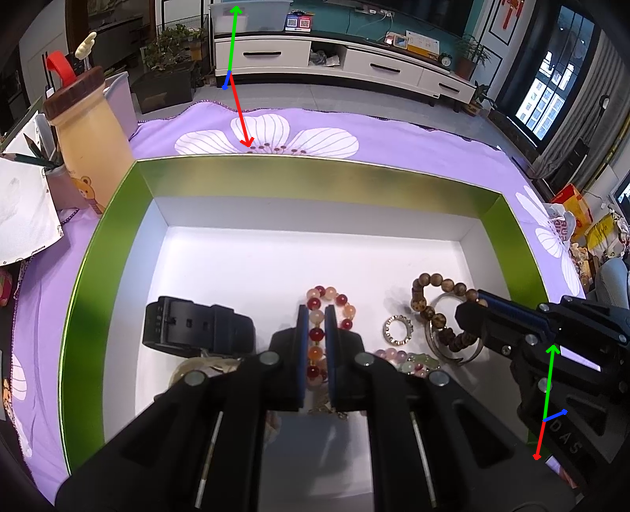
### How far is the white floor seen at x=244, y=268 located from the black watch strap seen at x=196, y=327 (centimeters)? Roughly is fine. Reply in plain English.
distance from the white floor seen at x=244, y=268 to the black watch strap seen at x=196, y=327 is roughly 9 centimetres

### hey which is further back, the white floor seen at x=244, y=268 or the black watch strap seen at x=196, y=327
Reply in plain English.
Comparing the black watch strap seen at x=196, y=327 and the white floor seen at x=244, y=268, the more distant object is the white floor.

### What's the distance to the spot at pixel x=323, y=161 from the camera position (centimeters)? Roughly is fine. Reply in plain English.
The spot at pixel x=323, y=161 appears at a camera distance of 13 centimetres.

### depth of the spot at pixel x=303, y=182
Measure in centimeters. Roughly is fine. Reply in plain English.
In camera coordinates, the spot at pixel x=303, y=182 has a depth of 15 centimetres.

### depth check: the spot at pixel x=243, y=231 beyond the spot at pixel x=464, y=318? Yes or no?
yes

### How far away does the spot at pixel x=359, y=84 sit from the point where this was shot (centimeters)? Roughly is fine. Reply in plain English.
Measured from the camera, the spot at pixel x=359, y=84 is 143 centimetres away.

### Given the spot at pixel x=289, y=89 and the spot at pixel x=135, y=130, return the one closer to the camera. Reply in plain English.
In this photo, of the spot at pixel x=289, y=89 and the spot at pixel x=135, y=130, the one closer to the camera is the spot at pixel x=135, y=130.

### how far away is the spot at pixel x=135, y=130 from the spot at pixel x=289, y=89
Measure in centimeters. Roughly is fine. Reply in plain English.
The actual distance between the spot at pixel x=289, y=89 and the spot at pixel x=135, y=130 is close to 139 centimetres.

